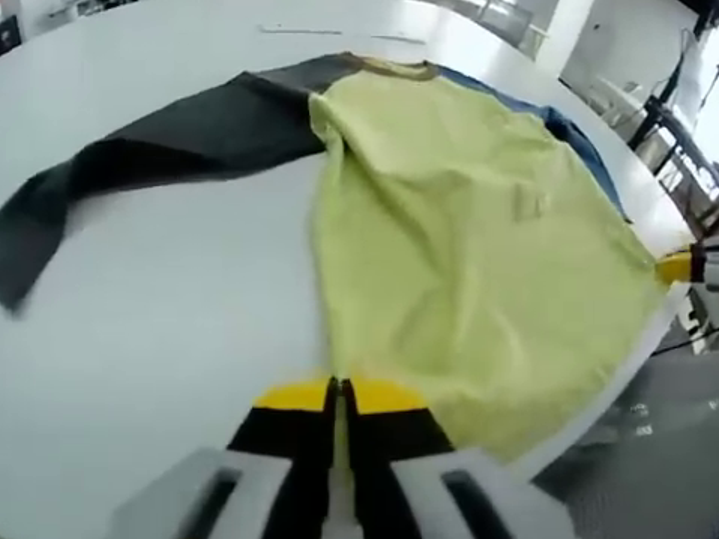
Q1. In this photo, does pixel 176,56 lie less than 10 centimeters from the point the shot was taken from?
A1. no

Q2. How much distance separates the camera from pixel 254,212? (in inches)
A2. roughly 7.2 inches

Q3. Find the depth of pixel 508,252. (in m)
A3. roughly 0.204 meters

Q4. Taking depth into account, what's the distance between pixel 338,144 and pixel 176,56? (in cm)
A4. roughly 29.7 centimeters

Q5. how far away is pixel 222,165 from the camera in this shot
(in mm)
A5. roughly 197 millimeters

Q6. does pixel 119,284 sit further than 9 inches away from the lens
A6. no

